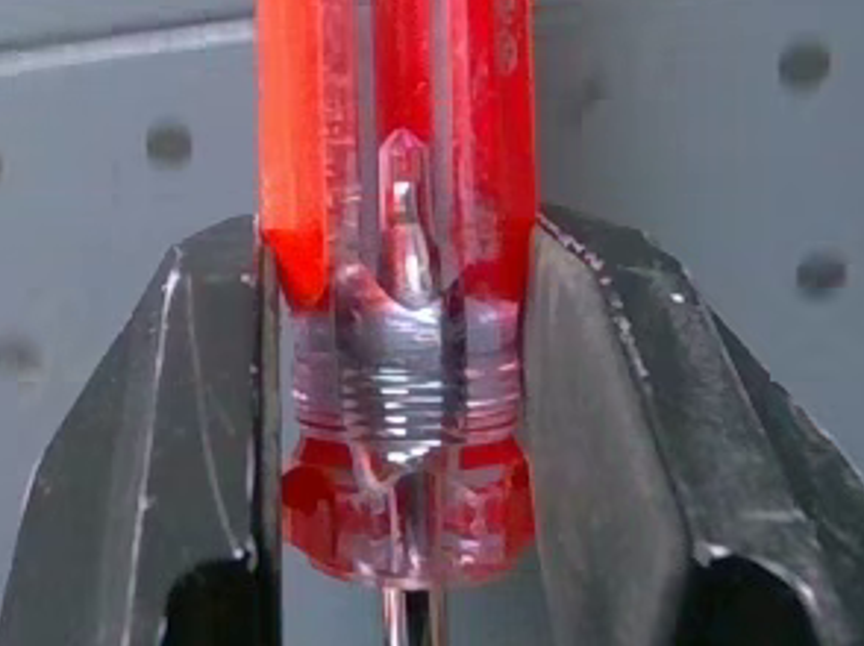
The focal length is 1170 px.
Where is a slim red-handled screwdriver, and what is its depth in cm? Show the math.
Location: (401, 192)
Edges: (259, 169), (535, 164)
Span in the image = sqrt((535 - 259)^2 + (169 - 164)^2) = 276 px
Physical span: about 2.3 cm
Distance = focal length * physical span / span in the image = 1170 * 2.3 / 276 = 9.8 cm
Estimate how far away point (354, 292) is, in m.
0.095
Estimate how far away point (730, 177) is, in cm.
14.8
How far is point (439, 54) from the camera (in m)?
0.094
